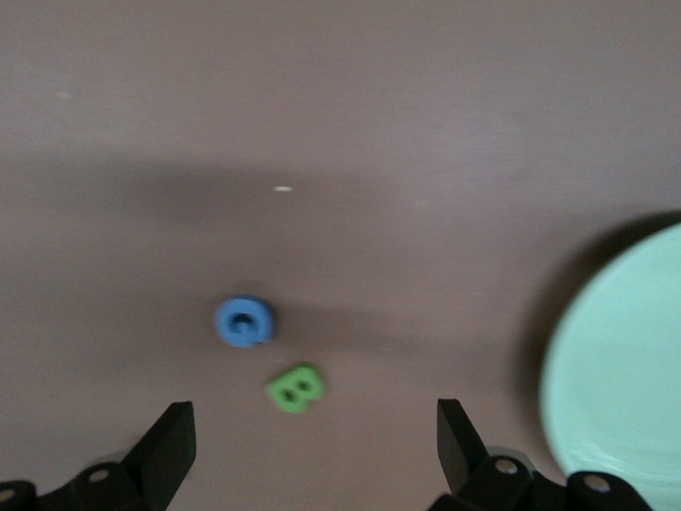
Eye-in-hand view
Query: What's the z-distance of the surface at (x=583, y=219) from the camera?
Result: Roughly 24.0 cm from the viewpoint.
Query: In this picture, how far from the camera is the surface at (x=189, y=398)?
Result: The camera is 26.9 cm from the surface at (x=189, y=398).
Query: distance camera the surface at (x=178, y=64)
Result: Somewhere near 22.7 cm.
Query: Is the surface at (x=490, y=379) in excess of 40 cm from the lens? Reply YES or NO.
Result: NO
